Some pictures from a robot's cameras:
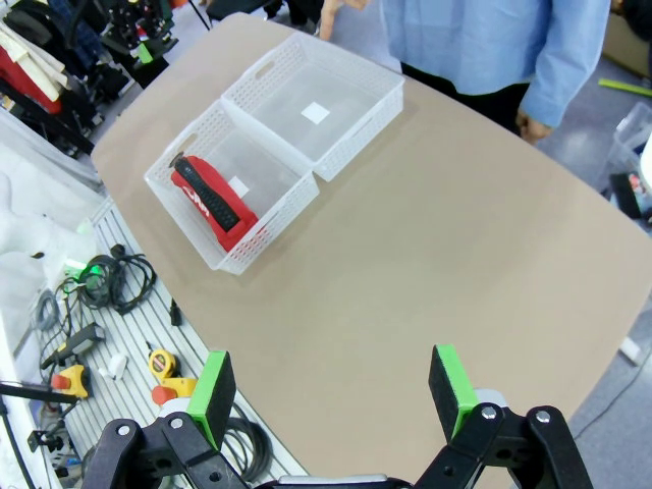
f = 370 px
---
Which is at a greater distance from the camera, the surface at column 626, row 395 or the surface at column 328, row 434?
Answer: surface at column 626, row 395
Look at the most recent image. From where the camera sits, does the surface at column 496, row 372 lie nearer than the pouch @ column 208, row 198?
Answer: yes
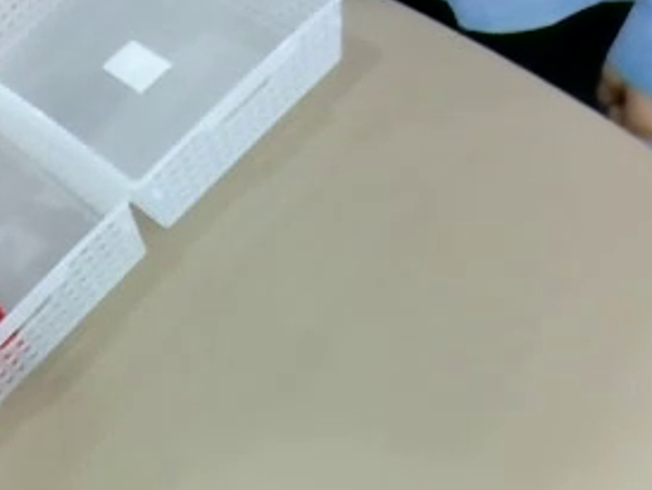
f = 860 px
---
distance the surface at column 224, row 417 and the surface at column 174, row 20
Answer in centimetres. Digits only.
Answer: 35.0
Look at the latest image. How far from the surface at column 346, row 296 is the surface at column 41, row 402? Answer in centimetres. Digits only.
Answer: 21.7
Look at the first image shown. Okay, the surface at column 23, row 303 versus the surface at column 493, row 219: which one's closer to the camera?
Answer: surface at column 493, row 219
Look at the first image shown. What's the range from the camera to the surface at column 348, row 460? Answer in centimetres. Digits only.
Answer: 44.9
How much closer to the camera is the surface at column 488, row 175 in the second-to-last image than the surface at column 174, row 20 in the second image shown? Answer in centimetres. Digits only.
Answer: 17.8
